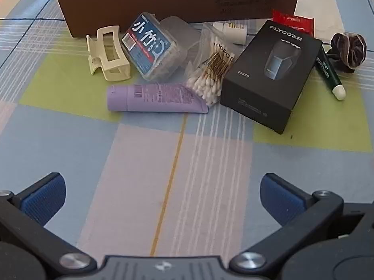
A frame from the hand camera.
How much length does the purple tube @ x=155, y=98 have?
Answer:
I'd say 4.2 in.
With the gripper opened to 2 in, will the purple tube @ x=155, y=98 fit between the fingers?
Answer:
yes
i need the depth for the dark scrunchie @ x=349, y=49
Answer:
Roughly 12.2 in from the viewpoint.
How far into the scene is the cream hair clip @ x=109, y=59, counting from the camera?
Answer:
It's 14.4 in away.
